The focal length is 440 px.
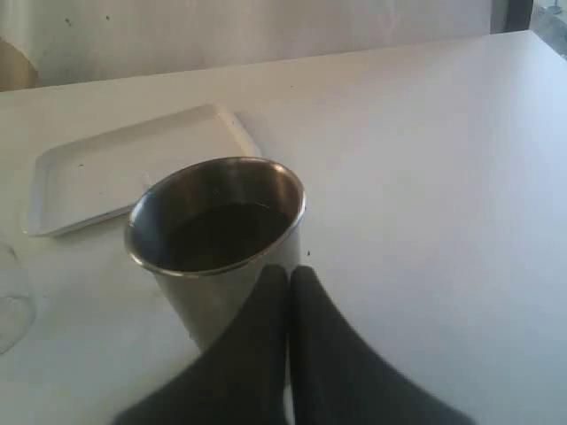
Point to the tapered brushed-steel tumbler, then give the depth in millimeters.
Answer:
[217,222], 261 millimeters

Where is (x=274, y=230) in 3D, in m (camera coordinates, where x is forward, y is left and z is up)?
(0.255, 0.005, -0.022)

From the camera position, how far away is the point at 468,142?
0.45 metres

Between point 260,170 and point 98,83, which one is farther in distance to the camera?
point 98,83

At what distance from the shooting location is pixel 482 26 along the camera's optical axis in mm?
683

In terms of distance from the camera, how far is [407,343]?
0.28 meters

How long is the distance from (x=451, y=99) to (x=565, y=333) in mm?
328

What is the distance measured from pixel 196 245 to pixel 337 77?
44.4 centimetres

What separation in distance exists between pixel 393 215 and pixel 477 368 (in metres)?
0.15

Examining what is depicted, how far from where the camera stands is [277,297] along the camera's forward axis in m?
0.10

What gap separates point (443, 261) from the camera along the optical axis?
1.079 ft

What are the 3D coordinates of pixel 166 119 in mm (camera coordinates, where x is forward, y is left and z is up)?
(574, 151, 98)

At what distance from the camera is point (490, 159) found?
421mm

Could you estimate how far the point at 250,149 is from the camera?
488 mm

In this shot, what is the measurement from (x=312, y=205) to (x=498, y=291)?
168 millimetres

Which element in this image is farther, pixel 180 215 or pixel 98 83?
pixel 98 83

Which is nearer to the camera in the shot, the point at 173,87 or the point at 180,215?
the point at 180,215

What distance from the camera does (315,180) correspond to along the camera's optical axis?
0.44 metres
